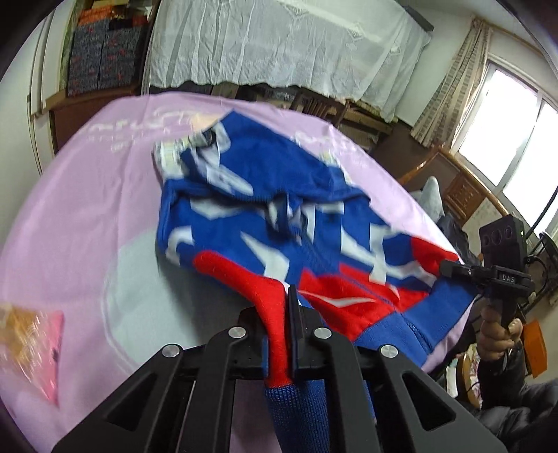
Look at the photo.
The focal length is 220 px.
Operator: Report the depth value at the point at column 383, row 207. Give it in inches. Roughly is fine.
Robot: Estimated at 17 in.
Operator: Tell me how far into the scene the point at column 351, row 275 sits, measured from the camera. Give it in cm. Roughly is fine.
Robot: Somewhere near 23 cm.
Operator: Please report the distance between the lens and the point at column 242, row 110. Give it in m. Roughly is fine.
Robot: About 0.59 m from the camera.
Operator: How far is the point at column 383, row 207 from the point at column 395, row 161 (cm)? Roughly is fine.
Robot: 152 cm or so.
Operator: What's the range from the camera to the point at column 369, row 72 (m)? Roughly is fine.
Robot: 1.15 m.
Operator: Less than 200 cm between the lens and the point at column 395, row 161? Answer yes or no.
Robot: yes
